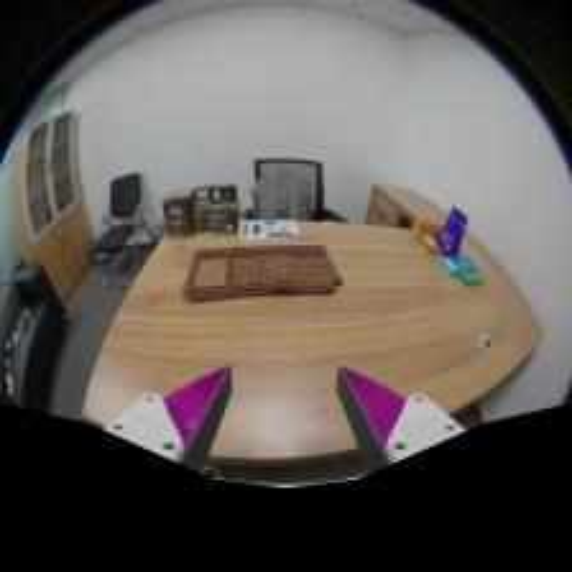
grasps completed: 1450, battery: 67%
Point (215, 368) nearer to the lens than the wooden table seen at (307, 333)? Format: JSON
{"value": true}

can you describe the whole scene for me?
it's a small office with plain white walls and a big curved desk in the middle. there's a flat brown woven-looking item on the desk, with some boxes and packets near its edges and a dark office chair behind it. two gripper fingers reach in from the bottom.

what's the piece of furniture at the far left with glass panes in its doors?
a wooden cabinet

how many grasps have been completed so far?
1450 grasps have been completed so far.

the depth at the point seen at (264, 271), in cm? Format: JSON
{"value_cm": 53.0}

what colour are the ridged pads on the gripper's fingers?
magenta

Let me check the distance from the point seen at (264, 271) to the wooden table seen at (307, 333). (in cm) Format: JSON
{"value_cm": 18.8}

